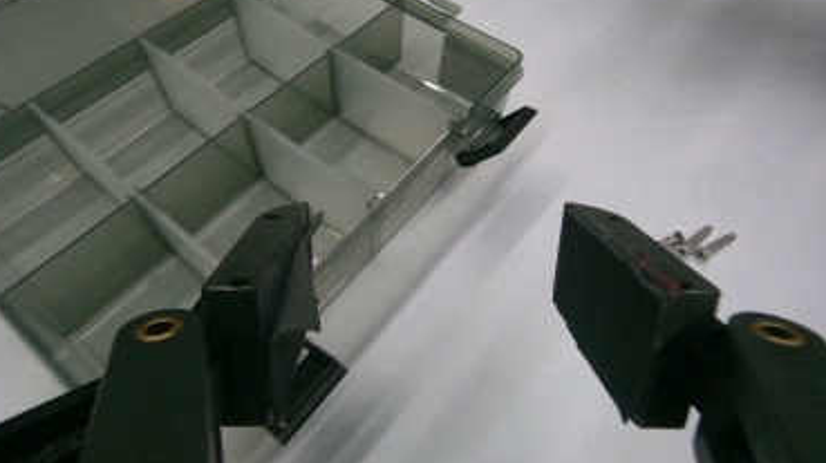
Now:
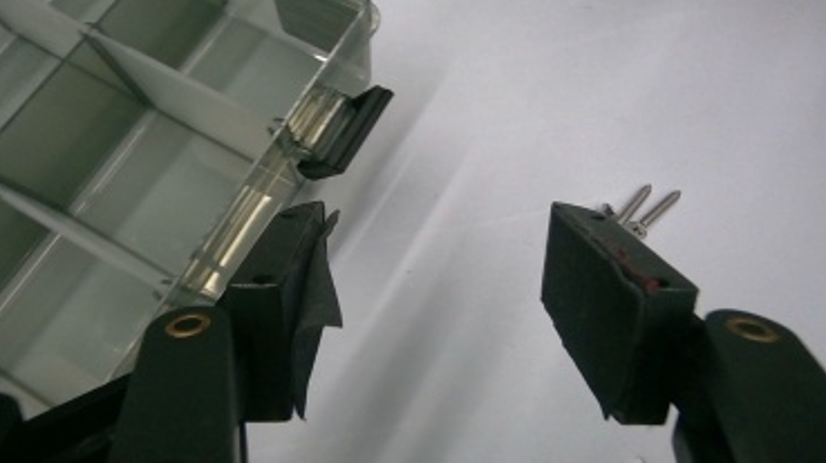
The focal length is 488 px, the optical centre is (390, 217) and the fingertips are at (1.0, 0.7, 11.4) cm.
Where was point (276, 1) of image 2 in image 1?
[442, 58]
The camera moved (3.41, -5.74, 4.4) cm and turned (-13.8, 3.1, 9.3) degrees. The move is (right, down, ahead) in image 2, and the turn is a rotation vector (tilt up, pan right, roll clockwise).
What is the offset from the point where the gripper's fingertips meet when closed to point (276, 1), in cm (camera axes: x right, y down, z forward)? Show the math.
Match in image 1: (442, 58)
Lens distortion: small
Corrected for the turn = (442, 58) rotated by (13.8, -3.1, -9.3) degrees = (380, -90)
Parallax in x = 380 - 276 = 104 px
Pixels from centre = 380 - 390 = -10 px
Depth = (focal length × move right - pixels from centre × move ahead) / parallax = (488 × 3.41 - (-10) × 4.4) / 104 = (1664.08 - (-44)) / 104 = 1708.08 / 104 = 16.4 cm
Right of the camera = (x - centre x) × depth / focal length = (276 - 390) × 16.4 / 488 = -3.8 cm
Down from the camera = (y - centre y) × depth / focal length = (1 - 217) × 16.4 / 488 = -7.3 cm
From the fingertips = (right, down, depth) - fingertips = (-3.8, -7.3, 16.4) - (1.0, 0.7, 11.4) = (-4.8, -8.0, 5.0) cm
Between the fingers? no
